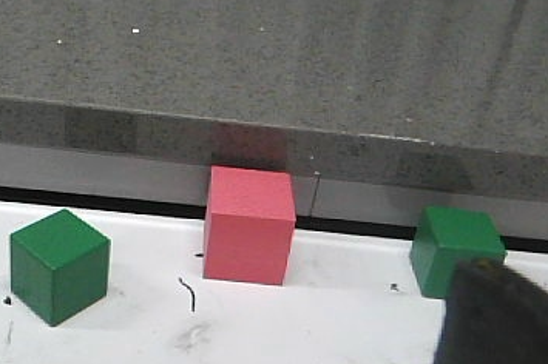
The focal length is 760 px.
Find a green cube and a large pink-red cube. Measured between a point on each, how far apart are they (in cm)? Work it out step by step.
Green cube: pixel (60, 255), depth ≈ 48.1 cm
Large pink-red cube: pixel (250, 219), depth ≈ 51.9 cm
Gap in the image plane ≈ 12.5 cm
Depth gap = 51.9 - 48.1 = 3.8 cm
Straight-line distance = √(gap in the image plane² + depth gap²) = √(12.5² + 3.8²) = 13.1 cm
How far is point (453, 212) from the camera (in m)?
0.57
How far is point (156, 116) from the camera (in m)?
0.56
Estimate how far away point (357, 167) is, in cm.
57.8
